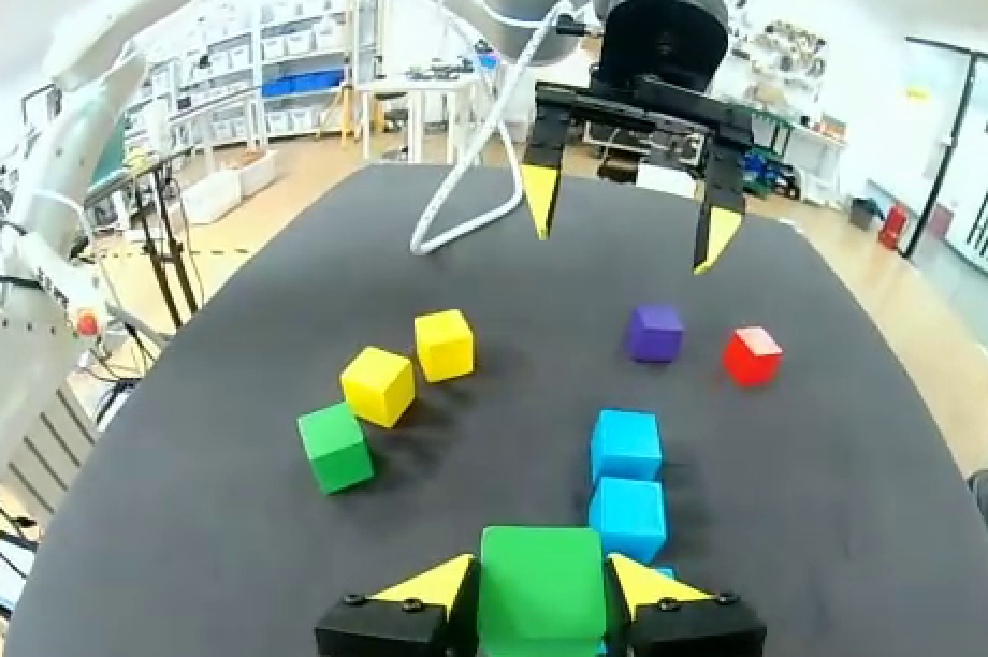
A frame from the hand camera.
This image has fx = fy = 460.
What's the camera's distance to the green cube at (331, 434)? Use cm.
20.1 cm.

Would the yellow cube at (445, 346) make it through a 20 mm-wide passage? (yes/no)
no

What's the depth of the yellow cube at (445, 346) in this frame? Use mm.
The camera is 264 mm from the yellow cube at (445, 346).

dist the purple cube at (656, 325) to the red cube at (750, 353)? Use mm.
Just about 72 mm.

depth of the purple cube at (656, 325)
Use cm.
Roughly 30.1 cm.

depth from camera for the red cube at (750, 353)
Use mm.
I'd estimate 300 mm.

